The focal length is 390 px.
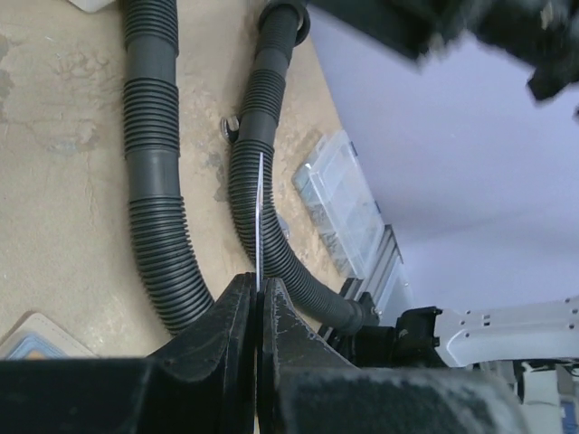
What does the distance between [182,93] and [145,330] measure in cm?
23.7

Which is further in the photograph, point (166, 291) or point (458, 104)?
point (458, 104)

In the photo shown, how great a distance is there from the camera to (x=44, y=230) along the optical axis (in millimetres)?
273

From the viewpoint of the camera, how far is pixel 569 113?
595mm

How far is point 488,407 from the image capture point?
0.101 ft

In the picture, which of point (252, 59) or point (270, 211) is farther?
point (252, 59)

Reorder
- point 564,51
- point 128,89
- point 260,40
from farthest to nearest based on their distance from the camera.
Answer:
point 260,40 → point 128,89 → point 564,51

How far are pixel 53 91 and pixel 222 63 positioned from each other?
0.708 ft

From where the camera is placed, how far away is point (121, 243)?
32.2 centimetres

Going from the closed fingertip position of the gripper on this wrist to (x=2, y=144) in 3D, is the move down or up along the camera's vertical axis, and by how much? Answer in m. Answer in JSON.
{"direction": "up", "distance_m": 0.075}

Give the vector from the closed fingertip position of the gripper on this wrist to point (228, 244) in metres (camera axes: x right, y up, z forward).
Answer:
(-0.057, -0.005, 0.281)

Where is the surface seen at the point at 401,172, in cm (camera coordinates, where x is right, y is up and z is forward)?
(21.7, 8.7, 76.4)

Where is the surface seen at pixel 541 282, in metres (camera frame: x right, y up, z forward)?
(0.479, -0.125, 0.747)

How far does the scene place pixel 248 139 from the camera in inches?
16.79

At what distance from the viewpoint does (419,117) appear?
69.8 cm

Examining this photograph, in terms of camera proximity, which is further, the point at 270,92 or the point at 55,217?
the point at 270,92

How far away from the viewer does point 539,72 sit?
25.9cm

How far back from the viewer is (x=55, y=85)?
11.55 inches

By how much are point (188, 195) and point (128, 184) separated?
0.222ft

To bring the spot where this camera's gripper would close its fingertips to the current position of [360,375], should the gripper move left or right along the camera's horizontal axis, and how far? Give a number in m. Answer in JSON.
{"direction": "right", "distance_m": 0.017}

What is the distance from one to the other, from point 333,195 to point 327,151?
0.218 feet

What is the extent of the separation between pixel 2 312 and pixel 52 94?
0.531ft

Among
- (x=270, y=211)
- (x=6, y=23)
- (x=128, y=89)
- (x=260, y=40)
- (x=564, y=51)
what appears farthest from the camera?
(x=260, y=40)

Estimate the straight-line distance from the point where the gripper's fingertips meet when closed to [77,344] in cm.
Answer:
20.1

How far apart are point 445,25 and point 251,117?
0.265 meters

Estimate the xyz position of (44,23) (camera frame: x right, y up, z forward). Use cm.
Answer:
(-18.8, 14.8, 29.2)

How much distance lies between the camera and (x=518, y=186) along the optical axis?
2.232 feet
